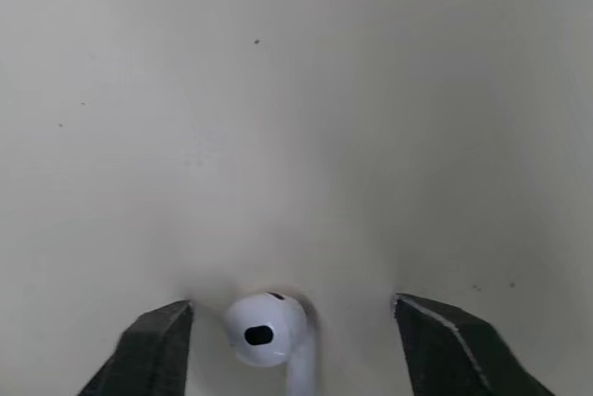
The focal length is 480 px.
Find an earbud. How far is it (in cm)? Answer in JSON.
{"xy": [271, 331], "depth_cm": 9.8}
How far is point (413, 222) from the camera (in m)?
0.10
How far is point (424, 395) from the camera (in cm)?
8.5
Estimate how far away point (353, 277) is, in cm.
10.1
